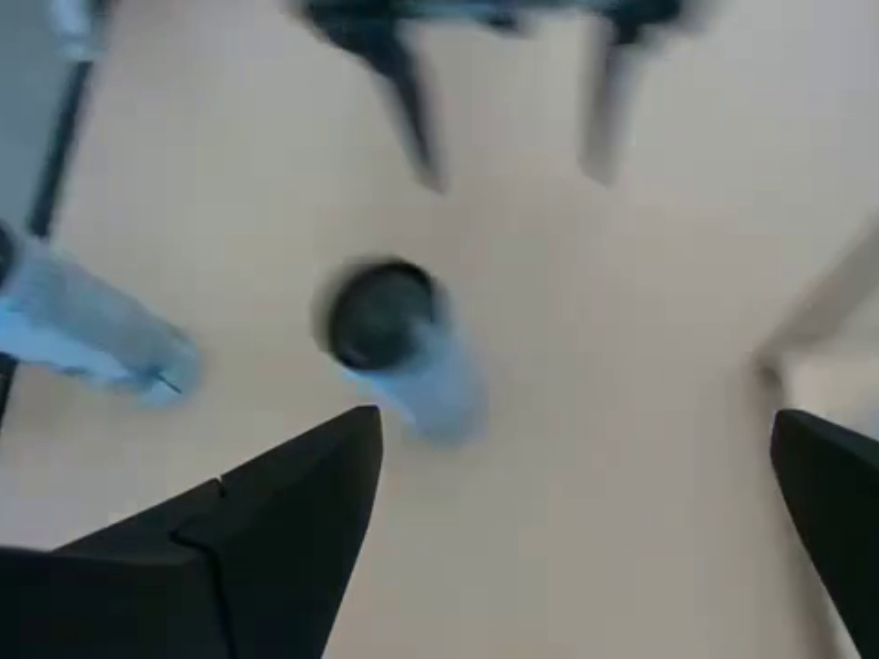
Sideways move to line up with the silver beverage can near column 19, row 301, please.
A. left: 25cm B. right: 25cm
A
Would the hand remain short of the silver beverage can near column 19, row 301 following a 10cm forward move along its axis?
A. No B. Yes
B
